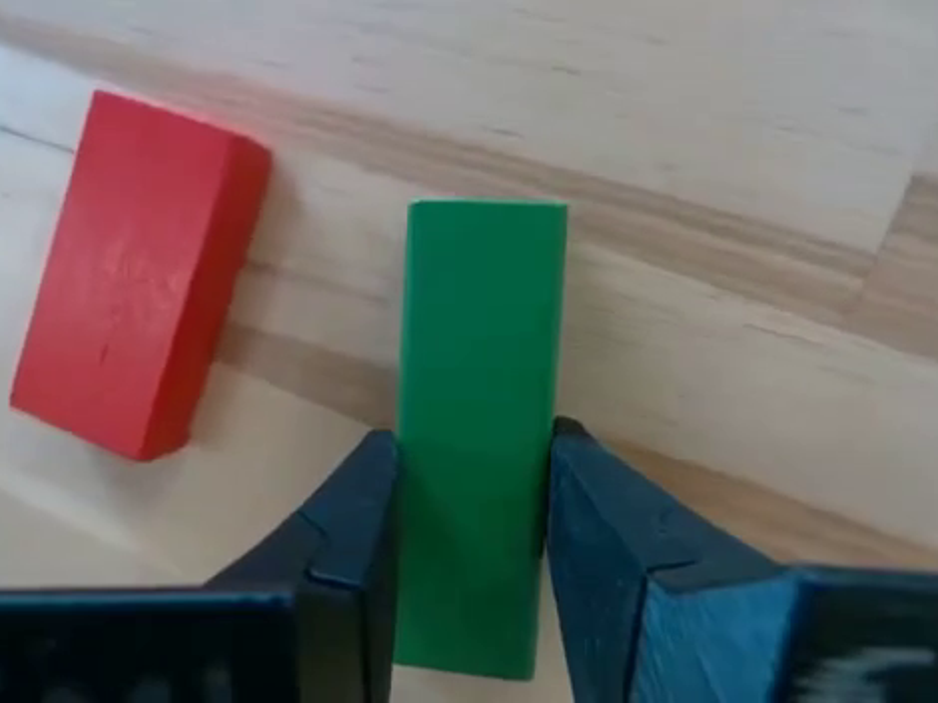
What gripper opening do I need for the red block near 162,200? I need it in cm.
2.7 cm

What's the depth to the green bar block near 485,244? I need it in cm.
8.9 cm

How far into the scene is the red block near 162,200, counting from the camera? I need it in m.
0.095 m

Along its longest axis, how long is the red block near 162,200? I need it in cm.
5.1 cm

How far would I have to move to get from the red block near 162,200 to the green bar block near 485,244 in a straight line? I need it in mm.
48 mm

